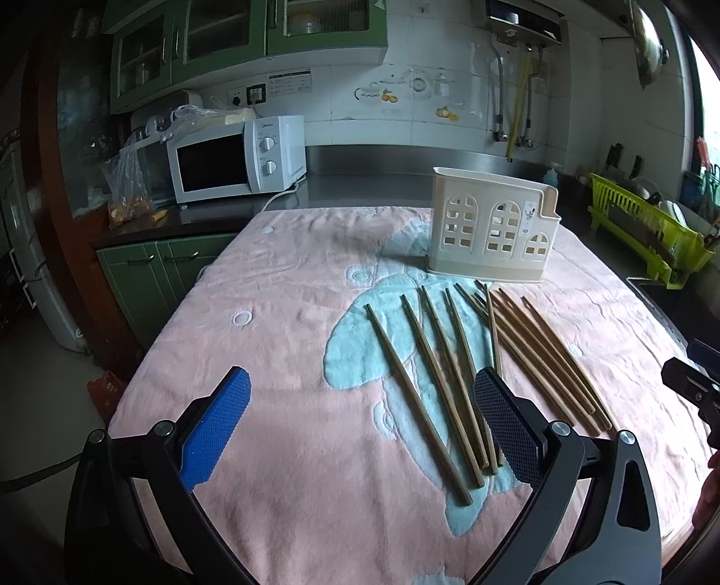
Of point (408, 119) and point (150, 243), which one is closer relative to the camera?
point (150, 243)

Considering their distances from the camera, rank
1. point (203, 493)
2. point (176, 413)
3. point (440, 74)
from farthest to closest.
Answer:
point (440, 74) → point (176, 413) → point (203, 493)

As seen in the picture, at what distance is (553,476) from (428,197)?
80.7cm

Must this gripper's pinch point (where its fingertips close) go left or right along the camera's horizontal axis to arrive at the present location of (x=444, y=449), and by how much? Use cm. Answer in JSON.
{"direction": "right", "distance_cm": 6.3}

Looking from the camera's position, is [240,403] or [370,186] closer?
[240,403]

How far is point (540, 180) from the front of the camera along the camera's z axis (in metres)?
1.037

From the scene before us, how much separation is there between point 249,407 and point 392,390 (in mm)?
128

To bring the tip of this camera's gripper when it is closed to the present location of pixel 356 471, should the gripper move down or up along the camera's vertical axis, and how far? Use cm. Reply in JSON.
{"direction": "down", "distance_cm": 9.7}

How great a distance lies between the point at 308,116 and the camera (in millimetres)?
954

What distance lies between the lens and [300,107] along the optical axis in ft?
3.051

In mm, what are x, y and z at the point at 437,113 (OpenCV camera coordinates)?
(303, -725, 941)

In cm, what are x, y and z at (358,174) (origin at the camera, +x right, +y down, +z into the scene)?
(-1.6, -46.2, 104.0)

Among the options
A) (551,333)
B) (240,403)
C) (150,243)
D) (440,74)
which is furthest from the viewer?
(440,74)

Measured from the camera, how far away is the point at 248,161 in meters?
0.713

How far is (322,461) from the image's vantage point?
17.8 centimetres

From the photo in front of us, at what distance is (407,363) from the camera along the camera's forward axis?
0.856 ft

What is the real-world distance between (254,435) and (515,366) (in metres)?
0.254

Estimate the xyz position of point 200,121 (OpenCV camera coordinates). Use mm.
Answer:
(-531, -551, 664)

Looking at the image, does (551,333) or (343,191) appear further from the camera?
(343,191)

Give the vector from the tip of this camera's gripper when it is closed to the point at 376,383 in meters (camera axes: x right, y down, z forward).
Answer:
(0.012, 0.049, 0.110)

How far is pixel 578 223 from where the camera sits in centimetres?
68.7

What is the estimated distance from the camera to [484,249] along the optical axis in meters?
0.354

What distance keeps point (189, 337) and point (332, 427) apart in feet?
0.664

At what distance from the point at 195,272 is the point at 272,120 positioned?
1.671 ft

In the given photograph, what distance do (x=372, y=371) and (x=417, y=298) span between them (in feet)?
0.421

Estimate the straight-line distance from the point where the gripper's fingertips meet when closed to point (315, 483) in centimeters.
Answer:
11.3

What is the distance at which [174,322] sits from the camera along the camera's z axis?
0.296 m
